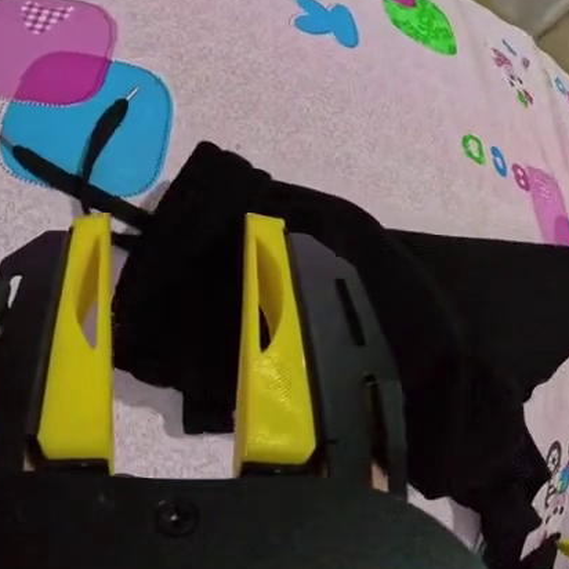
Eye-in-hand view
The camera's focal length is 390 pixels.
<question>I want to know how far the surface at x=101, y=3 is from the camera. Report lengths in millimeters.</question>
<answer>226 millimeters</answer>
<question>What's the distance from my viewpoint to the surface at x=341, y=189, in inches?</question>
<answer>11.5 inches</answer>
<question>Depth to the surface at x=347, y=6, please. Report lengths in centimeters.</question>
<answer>34.7 centimeters</answer>
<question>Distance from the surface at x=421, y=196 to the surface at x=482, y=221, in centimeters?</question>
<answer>8.9 centimeters</answer>
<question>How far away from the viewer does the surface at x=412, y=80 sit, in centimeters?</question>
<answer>36.5 centimeters</answer>
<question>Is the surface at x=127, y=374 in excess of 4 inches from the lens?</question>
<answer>yes</answer>
